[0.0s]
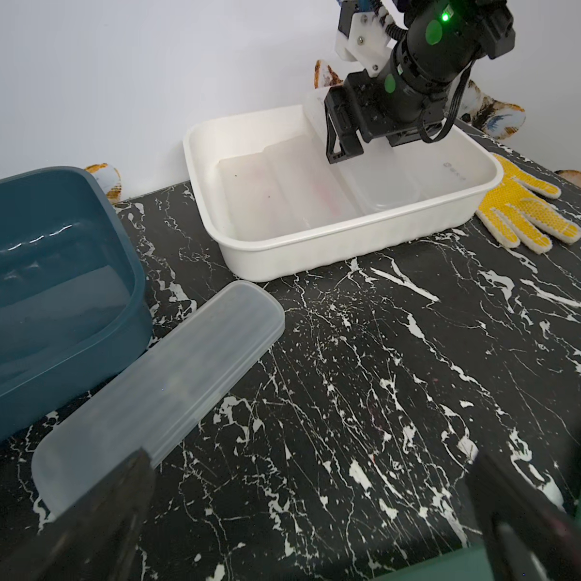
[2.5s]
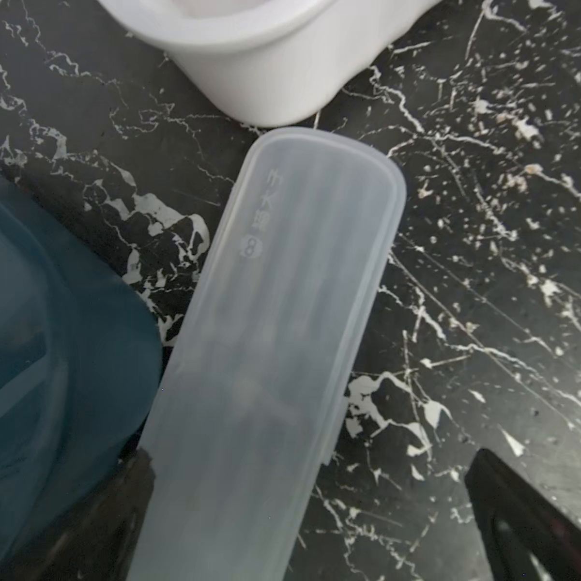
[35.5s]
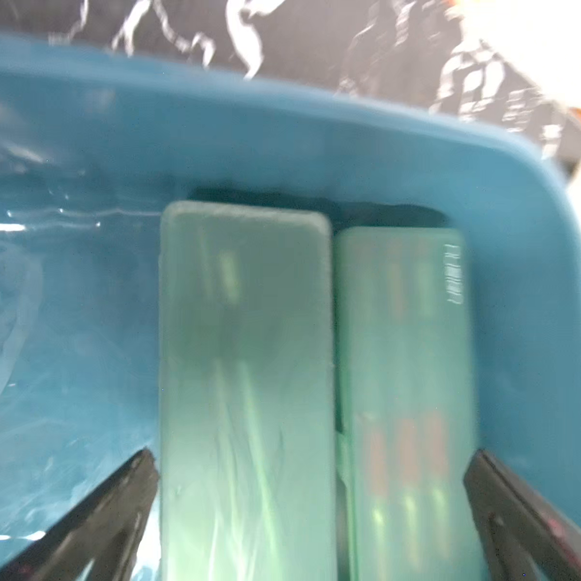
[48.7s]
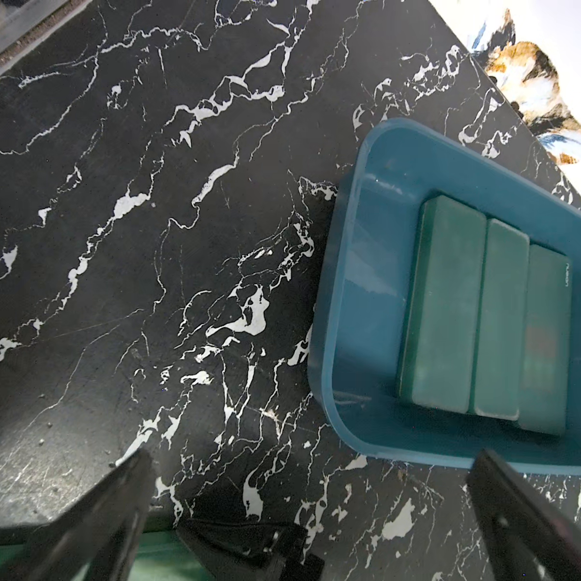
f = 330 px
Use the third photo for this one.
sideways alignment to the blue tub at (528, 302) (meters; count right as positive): 0.090
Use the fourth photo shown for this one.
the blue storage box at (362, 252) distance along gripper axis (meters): 0.237
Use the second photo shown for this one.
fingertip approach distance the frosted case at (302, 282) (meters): 0.070
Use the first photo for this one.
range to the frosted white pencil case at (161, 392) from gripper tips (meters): 0.219
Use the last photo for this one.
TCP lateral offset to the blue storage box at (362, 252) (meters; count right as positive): 0.047
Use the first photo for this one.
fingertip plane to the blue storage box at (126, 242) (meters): 0.216
